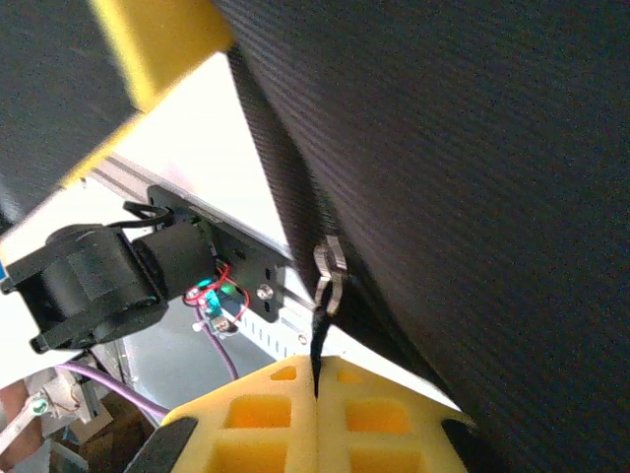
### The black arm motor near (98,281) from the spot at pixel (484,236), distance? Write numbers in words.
twenty-eight centimetres

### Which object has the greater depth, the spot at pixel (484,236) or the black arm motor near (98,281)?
the black arm motor near (98,281)

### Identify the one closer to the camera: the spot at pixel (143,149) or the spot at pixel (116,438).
the spot at pixel (143,149)

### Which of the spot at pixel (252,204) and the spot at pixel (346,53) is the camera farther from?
the spot at pixel (252,204)

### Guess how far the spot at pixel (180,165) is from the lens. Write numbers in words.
thirty-seven centimetres

